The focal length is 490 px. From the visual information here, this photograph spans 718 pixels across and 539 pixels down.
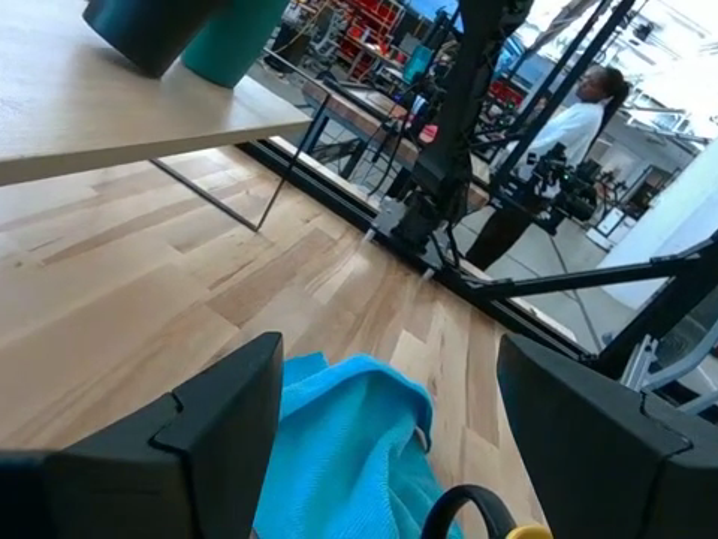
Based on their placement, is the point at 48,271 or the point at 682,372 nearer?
the point at 48,271

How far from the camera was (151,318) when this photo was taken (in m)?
0.370

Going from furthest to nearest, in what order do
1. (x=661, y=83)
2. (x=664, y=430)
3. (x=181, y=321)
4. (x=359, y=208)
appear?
1. (x=661, y=83)
2. (x=359, y=208)
3. (x=181, y=321)
4. (x=664, y=430)

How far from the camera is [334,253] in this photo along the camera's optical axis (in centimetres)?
65.3

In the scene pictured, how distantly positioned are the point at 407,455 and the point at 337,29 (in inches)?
177.34

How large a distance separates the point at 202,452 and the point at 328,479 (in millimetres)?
253

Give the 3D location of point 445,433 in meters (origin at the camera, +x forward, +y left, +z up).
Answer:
(0.455, -0.081, -0.154)

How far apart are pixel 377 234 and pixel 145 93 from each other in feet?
1.594

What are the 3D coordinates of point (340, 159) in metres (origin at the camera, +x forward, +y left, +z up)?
(2.603, 0.100, 0.588)

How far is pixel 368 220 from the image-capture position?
2.567 feet

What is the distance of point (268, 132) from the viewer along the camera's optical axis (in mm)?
412

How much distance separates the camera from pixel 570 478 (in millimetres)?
77

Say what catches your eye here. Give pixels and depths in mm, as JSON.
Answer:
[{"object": "shelf board", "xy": [53, 104], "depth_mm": 235}]

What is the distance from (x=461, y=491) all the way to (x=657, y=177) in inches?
175.09

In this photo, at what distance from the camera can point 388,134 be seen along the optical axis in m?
1.826

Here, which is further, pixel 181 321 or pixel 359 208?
pixel 359 208

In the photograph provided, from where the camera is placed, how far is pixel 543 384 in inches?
3.34

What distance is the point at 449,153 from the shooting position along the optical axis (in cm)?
70.7
